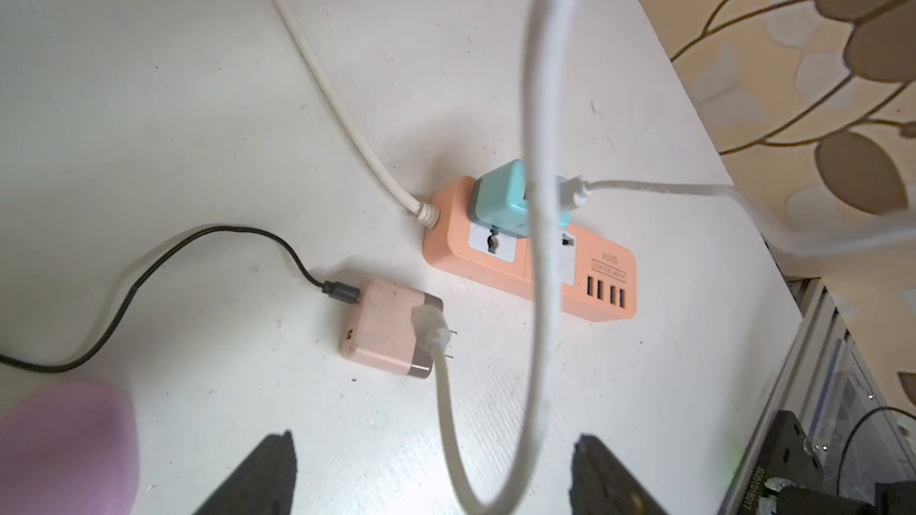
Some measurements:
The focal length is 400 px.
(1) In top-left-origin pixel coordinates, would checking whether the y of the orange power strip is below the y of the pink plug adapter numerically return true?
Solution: yes
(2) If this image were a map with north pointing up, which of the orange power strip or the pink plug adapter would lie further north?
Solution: the orange power strip
